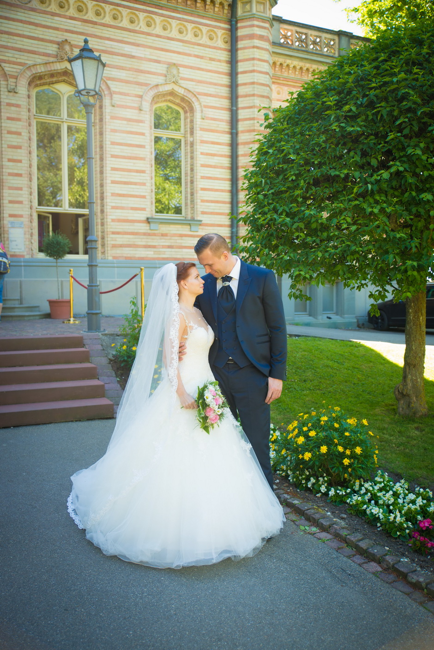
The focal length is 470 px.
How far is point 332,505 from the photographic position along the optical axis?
4094mm

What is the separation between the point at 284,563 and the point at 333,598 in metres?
0.47

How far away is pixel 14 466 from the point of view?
4.95m

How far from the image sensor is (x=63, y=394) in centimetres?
685

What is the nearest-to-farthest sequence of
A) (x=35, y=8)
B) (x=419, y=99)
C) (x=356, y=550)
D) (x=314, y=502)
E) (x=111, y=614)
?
(x=111, y=614)
(x=356, y=550)
(x=314, y=502)
(x=419, y=99)
(x=35, y=8)

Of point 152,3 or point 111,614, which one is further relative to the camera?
point 152,3

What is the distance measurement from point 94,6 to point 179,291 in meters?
12.4

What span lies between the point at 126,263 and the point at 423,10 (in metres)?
9.11

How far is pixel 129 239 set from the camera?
13195 millimetres

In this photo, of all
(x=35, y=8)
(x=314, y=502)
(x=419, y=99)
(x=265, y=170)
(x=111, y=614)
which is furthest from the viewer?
(x=35, y=8)

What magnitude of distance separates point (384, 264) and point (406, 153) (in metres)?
1.15

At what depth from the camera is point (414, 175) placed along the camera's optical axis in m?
5.06

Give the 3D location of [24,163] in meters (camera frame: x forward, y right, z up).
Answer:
(12.16, -4.93, 4.15)

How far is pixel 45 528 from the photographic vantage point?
3.75 meters

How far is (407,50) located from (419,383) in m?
4.04

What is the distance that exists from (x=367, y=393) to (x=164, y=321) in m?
4.91

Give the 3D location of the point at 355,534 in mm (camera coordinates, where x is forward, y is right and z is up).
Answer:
(3607, 1051, -1591)

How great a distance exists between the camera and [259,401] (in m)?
3.68

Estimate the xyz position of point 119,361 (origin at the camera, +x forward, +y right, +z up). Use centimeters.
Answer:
(804, -165, -61)

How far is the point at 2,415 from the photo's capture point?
6180mm

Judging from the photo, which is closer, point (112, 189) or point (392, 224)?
point (392, 224)

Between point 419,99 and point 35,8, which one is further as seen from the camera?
point 35,8

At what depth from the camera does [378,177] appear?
16.4ft
